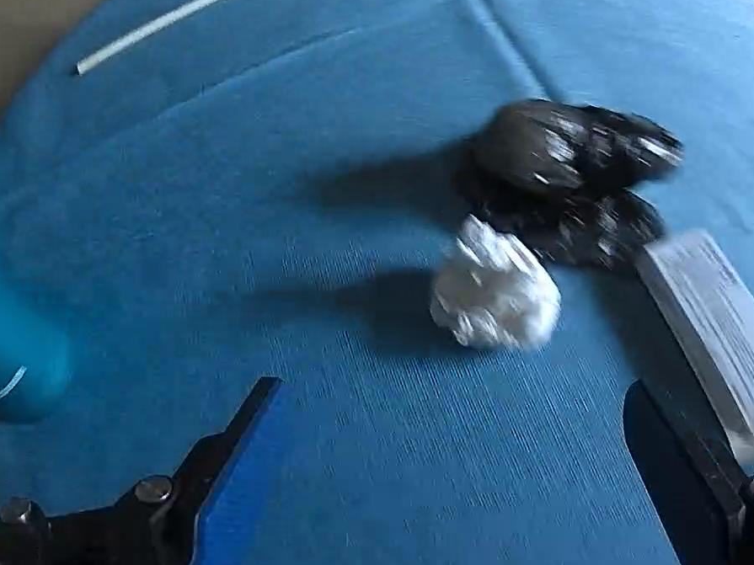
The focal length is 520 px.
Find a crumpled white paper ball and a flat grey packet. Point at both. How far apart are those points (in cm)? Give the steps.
Crumpled white paper ball: pixel (495, 299), depth ≈ 21.2 cm
Flat grey packet: pixel (723, 333), depth ≈ 22.4 cm
Difference in the image plane ≈ 11.4 cm
Depth difference = 22.4 - 21.2 = 1.2 cm
Total distance = √(difference in the image plane² + depth difference²) = √(11.4² + 1.2²) = 11.5 cm
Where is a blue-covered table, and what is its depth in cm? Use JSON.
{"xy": [373, 514], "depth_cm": 19.0}
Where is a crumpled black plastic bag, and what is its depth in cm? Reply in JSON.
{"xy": [575, 177], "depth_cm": 24.3}
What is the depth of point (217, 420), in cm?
20.3
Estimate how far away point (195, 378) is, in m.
0.212
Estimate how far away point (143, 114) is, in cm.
29.4
